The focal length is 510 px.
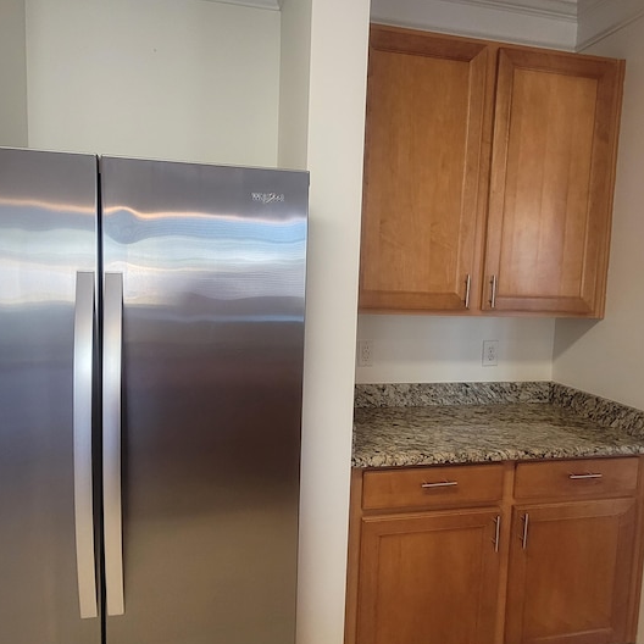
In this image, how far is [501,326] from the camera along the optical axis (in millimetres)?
2417

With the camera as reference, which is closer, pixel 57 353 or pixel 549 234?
pixel 57 353

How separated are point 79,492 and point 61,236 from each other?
585 mm

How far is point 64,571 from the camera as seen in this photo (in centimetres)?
123

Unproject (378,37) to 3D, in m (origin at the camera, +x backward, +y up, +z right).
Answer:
(-1.80, 1.02, 0.20)

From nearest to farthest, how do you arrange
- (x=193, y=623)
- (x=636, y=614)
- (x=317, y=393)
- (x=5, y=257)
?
(x=5, y=257) < (x=193, y=623) < (x=317, y=393) < (x=636, y=614)

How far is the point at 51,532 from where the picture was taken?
3.98 ft

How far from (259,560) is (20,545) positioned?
1.87ft

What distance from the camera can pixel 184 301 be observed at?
123 cm

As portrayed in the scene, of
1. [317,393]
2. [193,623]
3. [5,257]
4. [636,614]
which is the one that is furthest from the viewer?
[636,614]

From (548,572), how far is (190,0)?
8.36 feet

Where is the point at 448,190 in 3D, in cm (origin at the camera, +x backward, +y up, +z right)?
(-194, 50, 48)

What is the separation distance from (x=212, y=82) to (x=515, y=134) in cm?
121

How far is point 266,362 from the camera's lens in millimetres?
1310

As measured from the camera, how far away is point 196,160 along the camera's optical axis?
6.75 feet

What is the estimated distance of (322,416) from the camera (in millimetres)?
1591

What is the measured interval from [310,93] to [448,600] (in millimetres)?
1759

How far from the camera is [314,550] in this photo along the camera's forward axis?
64.4 inches

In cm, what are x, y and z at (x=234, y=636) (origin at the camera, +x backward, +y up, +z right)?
(-137, -83, -23)

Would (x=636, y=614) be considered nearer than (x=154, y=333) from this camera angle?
No

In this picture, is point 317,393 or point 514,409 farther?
point 514,409

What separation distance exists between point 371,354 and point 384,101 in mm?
1032

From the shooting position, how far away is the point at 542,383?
8.15ft
